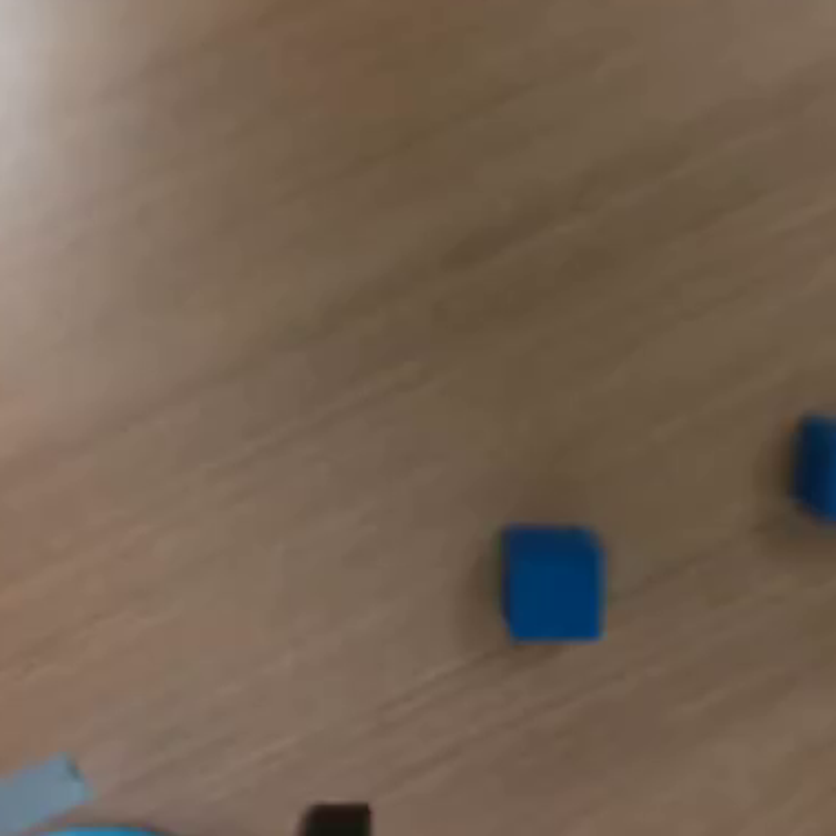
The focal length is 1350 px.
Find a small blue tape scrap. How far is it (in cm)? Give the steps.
Pixel: (43, 792)
Opposite edges: (16, 774), (36, 826)
Span in pixels = √((36 - 16)² + (826 - 774)²) = 56 px
True span ≈ 1.6 cm
Distance from the camera = focal length · true span / span in pixels = 1350 · 1.6 / 56 = 38.6 cm
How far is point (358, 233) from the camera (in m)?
0.372
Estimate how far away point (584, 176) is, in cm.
37.7
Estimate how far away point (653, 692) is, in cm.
39.8
